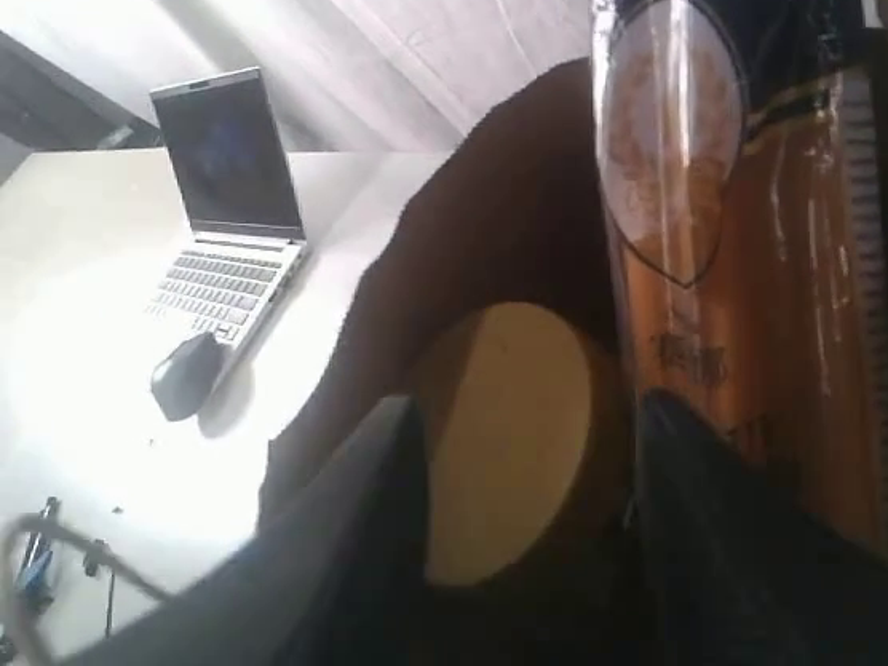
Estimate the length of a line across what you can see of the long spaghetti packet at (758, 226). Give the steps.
Physical span ~ 6.6 cm
Opposite edges: (609, 236), (879, 218)
Span in pixels = sqrt((879 - 609)**2 + (236 - 218)**2) = 271 px
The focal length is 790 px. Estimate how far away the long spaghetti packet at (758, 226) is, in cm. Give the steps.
Distance = focal length * physical span / span in pixels = 790 * 6.6 / 271 = 19.2 cm
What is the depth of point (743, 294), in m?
0.20
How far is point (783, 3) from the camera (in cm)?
18.1
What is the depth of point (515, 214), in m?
0.29
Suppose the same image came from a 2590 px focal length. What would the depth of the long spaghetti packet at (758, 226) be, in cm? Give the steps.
Distance = focal length * physical span / span in pixels = 2590 * 6.6 / 271 = 63.1 cm
